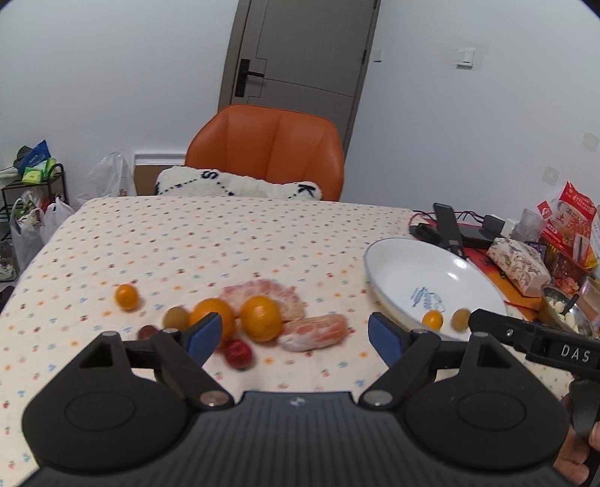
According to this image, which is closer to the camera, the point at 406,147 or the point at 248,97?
the point at 406,147

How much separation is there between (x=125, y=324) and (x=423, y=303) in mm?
339

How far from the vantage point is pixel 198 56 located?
4.068ft

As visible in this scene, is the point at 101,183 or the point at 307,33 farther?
the point at 307,33

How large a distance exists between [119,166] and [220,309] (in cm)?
145.5

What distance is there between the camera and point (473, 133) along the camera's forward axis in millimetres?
904

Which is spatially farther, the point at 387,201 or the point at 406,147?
the point at 387,201

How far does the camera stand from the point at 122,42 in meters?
1.017

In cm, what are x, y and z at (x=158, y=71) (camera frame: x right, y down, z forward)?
(-79.2, -102.4, 120.9)

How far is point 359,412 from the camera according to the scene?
0.054 meters

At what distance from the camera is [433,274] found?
37.8 cm

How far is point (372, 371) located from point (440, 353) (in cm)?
16.4

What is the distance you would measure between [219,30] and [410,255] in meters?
1.620

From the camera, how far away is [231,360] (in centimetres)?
20.4

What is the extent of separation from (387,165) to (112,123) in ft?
5.390

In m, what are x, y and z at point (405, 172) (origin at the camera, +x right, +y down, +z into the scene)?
(0.560, -0.404, 1.323)

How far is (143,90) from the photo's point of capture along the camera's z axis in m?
1.235

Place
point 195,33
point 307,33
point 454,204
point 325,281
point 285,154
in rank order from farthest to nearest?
point 307,33 > point 195,33 > point 454,204 > point 285,154 > point 325,281

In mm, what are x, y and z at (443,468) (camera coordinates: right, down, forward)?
(27, 41, 35)

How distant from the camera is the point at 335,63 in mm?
1485

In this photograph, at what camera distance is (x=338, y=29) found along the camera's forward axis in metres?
1.348

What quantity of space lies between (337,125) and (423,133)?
0.711 meters

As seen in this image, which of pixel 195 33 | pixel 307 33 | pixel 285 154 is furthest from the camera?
pixel 307 33
